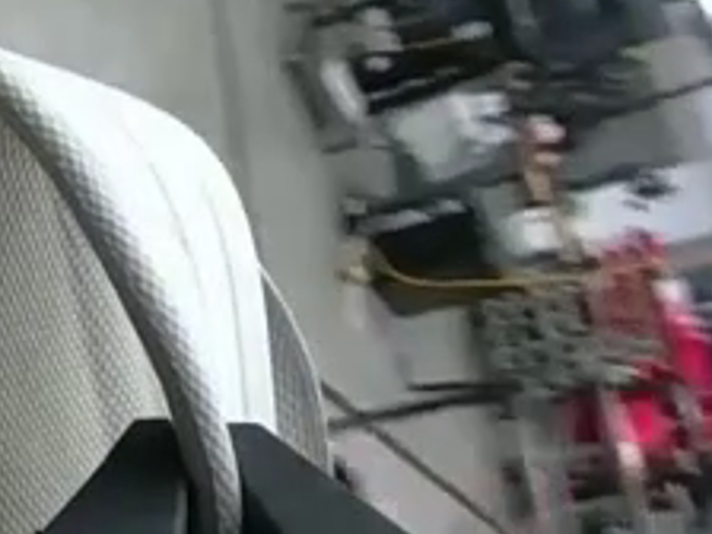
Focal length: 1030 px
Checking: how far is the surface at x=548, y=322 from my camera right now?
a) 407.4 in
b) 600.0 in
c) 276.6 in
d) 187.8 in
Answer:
d
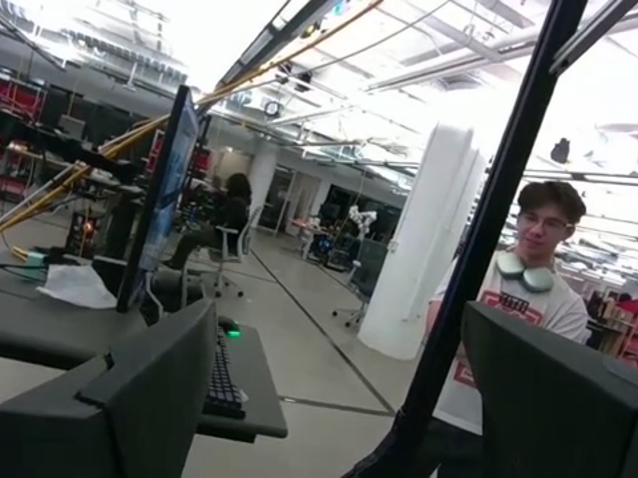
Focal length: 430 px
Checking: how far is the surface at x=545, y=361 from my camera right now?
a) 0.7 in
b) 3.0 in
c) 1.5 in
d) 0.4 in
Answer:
b
